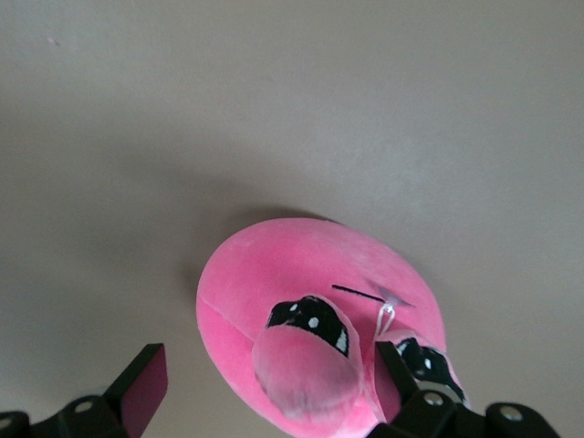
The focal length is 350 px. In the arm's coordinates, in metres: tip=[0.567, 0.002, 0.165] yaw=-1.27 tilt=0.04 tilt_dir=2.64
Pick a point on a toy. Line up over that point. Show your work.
Toy: at (280, 344)
Spot straight below the gripper: (270, 348)
Gap right in the picture ≈ 0.005 m
Gap up in the picture ≈ 0.010 m
Picture right, in the arm's axes = (cos(yaw), sin(yaw)) = (cos(-1.27), sin(-1.27)) = (0.296, -0.955)
Picture up, in the arm's axes = (-sin(yaw), cos(yaw)) = (0.955, 0.296)
Move = gap right * picture right + gap up * picture up = 0.005 * (0.296, -0.955) + 0.010 * (0.955, 0.296) = (0.011, -0.002) m
New position = tip + move = (0.567, 0.002) + (0.011, -0.002) = (0.578, 0.000) m
Length of the move = sqrt(0.011^2 + (-0.002)^2) = 0.011 m
Already lined up (within 0.02 m)? 0.011 < 0.02, so yes
